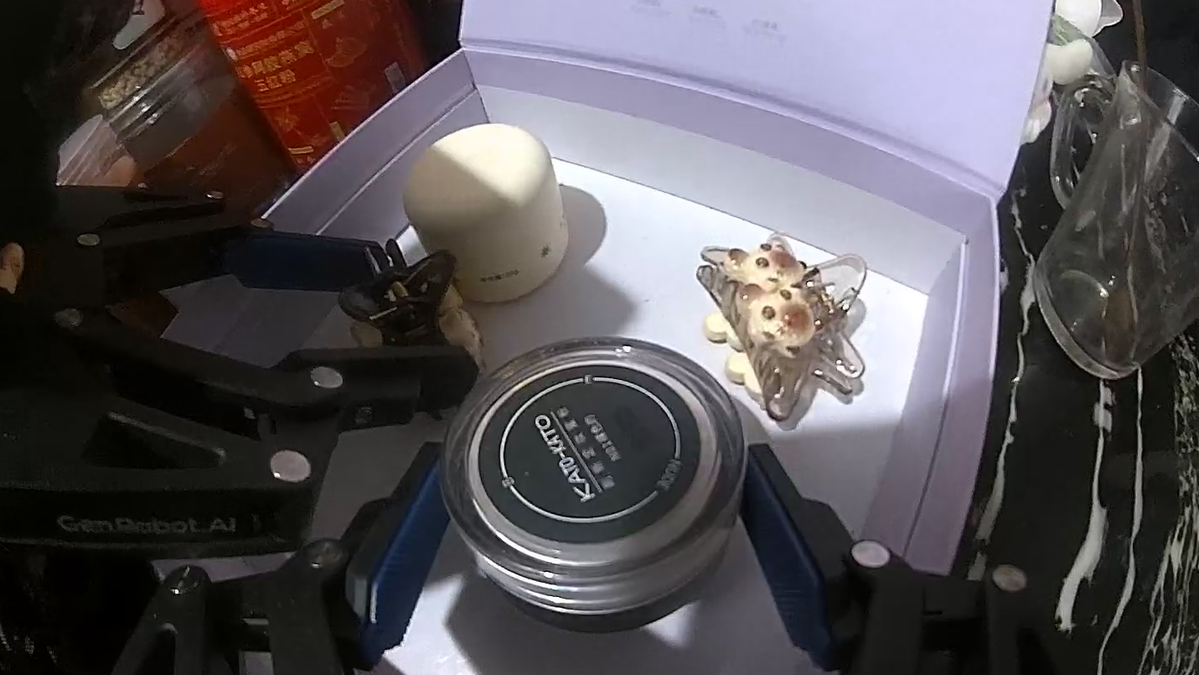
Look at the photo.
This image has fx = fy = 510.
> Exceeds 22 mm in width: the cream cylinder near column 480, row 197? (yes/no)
Yes.
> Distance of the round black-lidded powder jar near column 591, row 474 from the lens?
100 mm.
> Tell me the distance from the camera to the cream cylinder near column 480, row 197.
157 mm.
